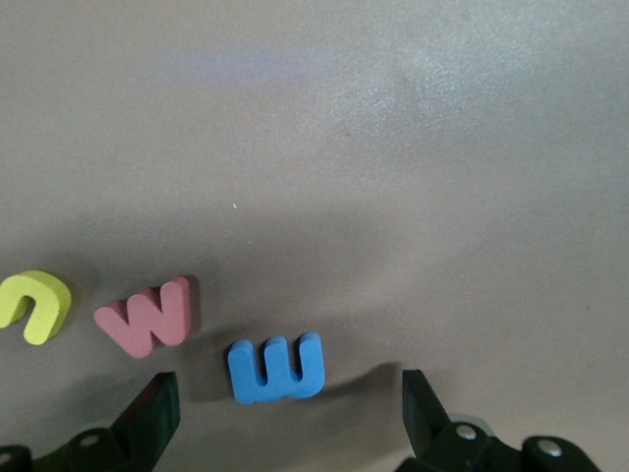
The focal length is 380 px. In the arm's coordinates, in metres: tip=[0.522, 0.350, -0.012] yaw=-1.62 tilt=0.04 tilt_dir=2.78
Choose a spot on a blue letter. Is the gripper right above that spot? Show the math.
Blue letter: pixel (275, 367)
Spot straight below the gripper: (291, 376)
Error right in the picture ≈ -0.005 m
Error up in the picture ≈ 0.013 m
Picture right, in the arm's axes = (cos(yaw), sin(yaw)) = (cos(-1.62), sin(-1.62)) = (-0.049, -0.999)
Picture up, in the arm's axes = (-sin(yaw), cos(yaw)) = (0.999, -0.049)
Move = error right × picture right + error up × picture up = -0.005 × (-0.049, -0.999) + 0.013 × (0.999, -0.049) = (0.013, 0.004) m
New position = tip + move = (0.522, 0.350) + (0.013, 0.004) = (0.535, 0.354) m
Length of the move = √(0.013² + 0.004²) = 0.014 m
Lined up (within 0.02 m)? 0.014 < 0.02, so yes
